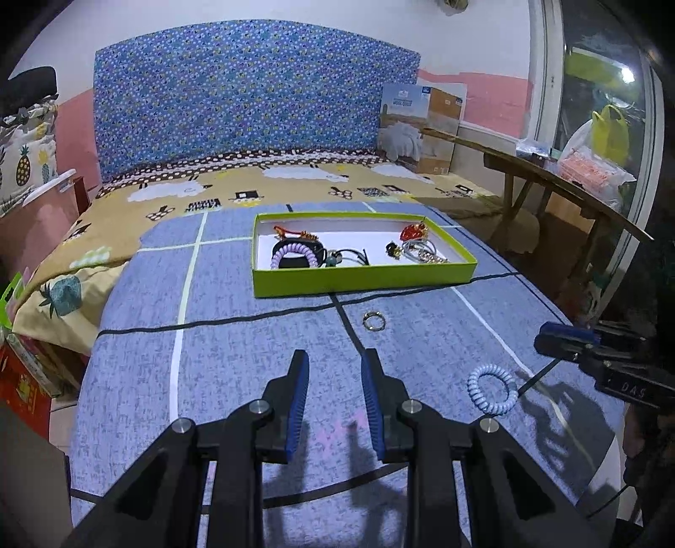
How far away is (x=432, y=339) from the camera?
235 millimetres

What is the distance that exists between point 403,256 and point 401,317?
0.415ft

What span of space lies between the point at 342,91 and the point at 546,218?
132.1cm

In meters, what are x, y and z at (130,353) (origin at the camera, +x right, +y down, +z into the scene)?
(-0.181, 0.056, 0.174)

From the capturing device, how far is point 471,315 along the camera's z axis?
269 mm

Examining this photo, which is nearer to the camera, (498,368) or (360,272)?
(498,368)

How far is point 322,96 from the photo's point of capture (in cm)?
117.2

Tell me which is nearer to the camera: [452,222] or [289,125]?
[452,222]

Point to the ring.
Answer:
[374,322]

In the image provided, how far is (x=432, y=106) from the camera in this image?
1.020 metres

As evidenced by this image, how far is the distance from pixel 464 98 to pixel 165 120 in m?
1.709

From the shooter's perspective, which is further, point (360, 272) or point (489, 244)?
point (489, 244)

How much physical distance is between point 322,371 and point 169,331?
147mm

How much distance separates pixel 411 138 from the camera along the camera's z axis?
1.203m

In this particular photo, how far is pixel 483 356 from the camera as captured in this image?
22.0 centimetres

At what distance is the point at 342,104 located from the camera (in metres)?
1.242

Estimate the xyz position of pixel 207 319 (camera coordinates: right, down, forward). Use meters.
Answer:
(-0.120, 0.029, 0.225)

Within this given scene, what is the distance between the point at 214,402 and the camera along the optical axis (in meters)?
0.160
